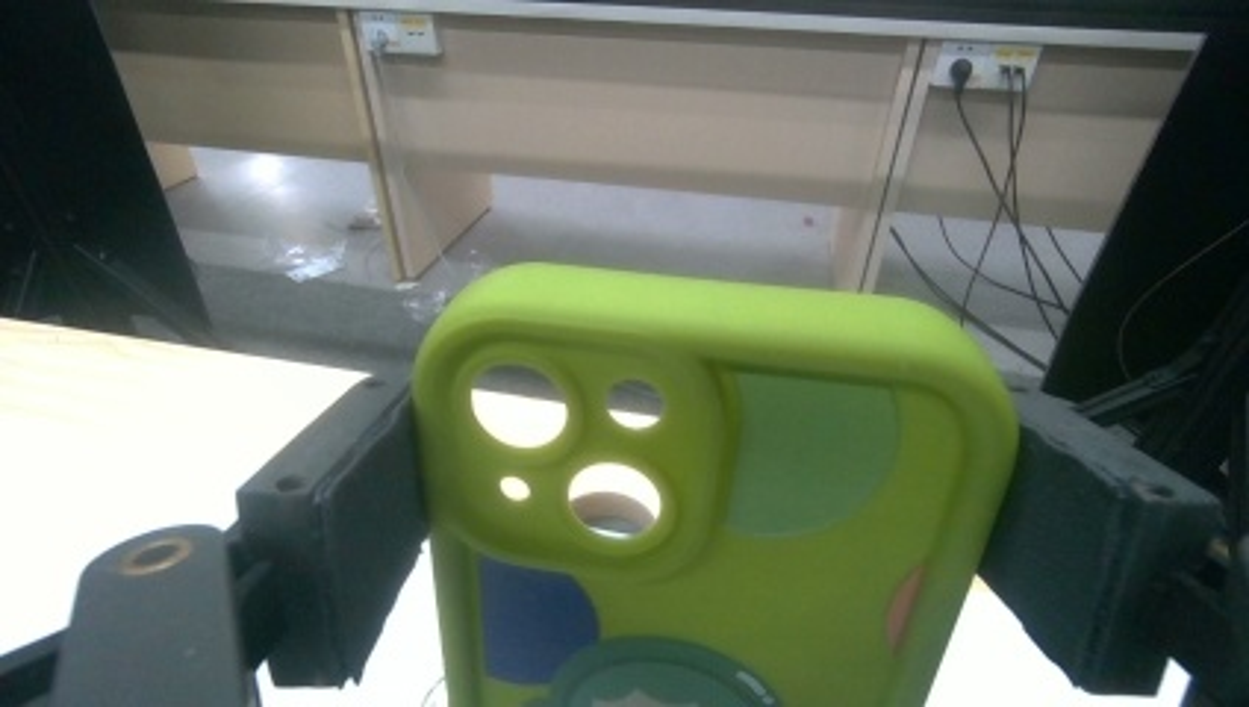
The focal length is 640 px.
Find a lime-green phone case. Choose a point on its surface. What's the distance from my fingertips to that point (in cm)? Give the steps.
Where the fingertips would meet: pixel (674, 403), depth: about 11.2 cm
Lime-green phone case: pixel (708, 552), depth: about 7.8 cm
Ahead = object depth - fingertip depth = 7.8 - 11.2 = -3.4 cm
Right of the fingertips: about 0.1 cm
Down from the fingertips: about 1.6 cm
Distance = sqrt(ahead^2 + right^2 + down^2) = sqrt((-3.4)^2 + 0.1^2 + 1.6^2) = 3.8 cm
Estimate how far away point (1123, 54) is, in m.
1.130
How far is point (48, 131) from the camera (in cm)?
109.1
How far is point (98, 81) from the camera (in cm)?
103.8
